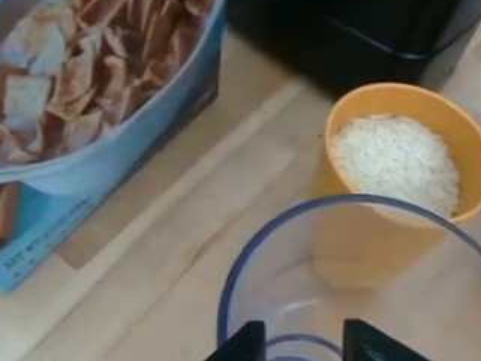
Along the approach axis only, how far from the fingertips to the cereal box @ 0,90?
9 cm ahead.
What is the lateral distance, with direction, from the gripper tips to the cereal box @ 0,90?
Just about 10 cm to the left.
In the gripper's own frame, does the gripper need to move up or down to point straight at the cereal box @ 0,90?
Move up.
